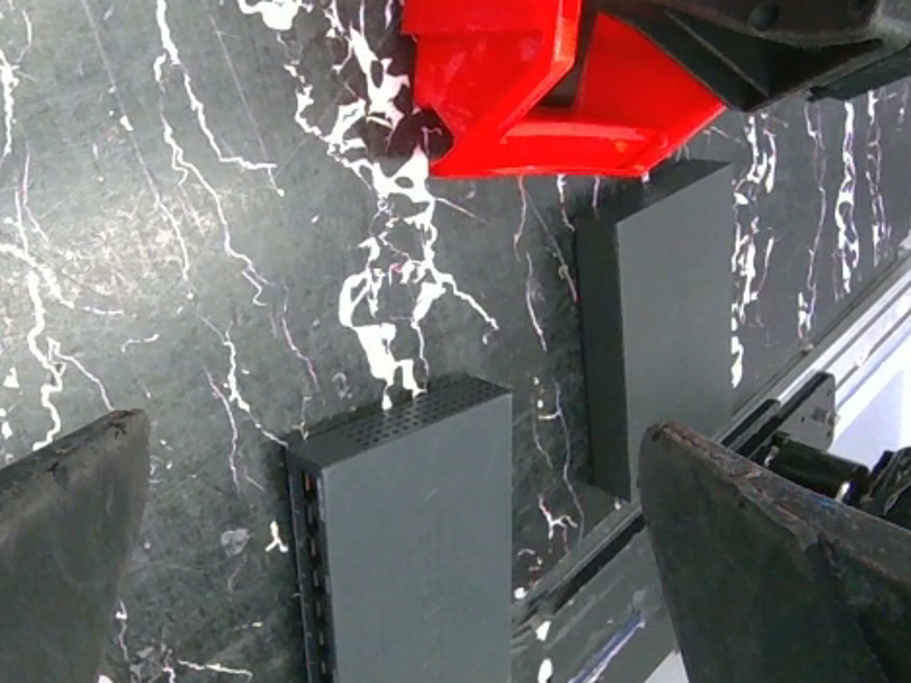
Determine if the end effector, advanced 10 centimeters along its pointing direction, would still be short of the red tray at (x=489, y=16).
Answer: yes
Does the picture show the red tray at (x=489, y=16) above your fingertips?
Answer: yes
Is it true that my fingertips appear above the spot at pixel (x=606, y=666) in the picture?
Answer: yes
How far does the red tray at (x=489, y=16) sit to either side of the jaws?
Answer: 3.0 centimeters right
